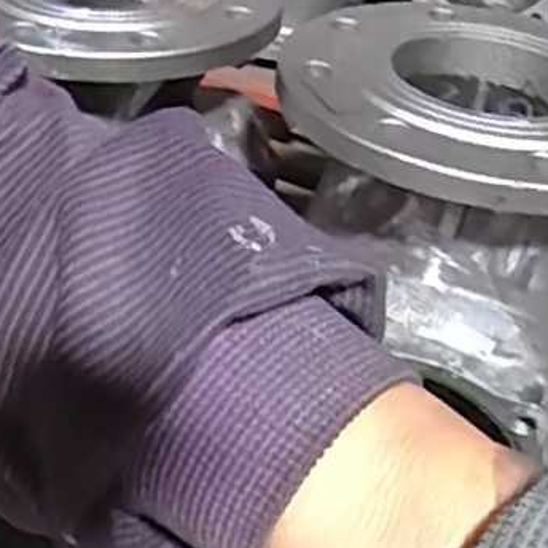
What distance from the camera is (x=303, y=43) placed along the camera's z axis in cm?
51.3

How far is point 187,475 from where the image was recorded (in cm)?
17.0

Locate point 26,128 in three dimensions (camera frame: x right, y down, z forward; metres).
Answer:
(-0.054, -0.032, 0.197)

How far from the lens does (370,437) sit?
162 mm

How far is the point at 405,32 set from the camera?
20.75 inches

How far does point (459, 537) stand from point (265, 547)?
1.38 inches

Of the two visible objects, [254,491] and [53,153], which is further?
[53,153]

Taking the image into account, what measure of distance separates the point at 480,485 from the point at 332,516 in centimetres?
2.5

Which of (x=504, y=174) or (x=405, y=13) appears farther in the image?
(x=405, y=13)

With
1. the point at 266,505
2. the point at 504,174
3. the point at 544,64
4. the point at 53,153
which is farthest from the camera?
the point at 544,64

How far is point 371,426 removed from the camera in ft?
0.54

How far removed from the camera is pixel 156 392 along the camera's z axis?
0.514 feet

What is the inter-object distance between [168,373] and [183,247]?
2.7cm

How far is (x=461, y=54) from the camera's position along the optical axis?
1.742ft

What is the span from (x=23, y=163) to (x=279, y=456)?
8.4 cm

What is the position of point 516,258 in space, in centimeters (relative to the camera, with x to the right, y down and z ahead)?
(12.2, -0.8, 47.4)

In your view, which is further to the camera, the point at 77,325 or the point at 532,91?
the point at 532,91

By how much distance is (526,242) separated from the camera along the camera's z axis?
47.3 cm

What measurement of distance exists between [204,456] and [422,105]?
0.31 m

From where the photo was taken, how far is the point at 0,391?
0.18 meters

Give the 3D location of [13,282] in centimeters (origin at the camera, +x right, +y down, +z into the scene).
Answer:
(-5.1, 0.2, 17.6)

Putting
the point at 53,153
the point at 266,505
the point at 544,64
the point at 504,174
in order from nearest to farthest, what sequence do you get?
the point at 266,505 → the point at 53,153 → the point at 504,174 → the point at 544,64
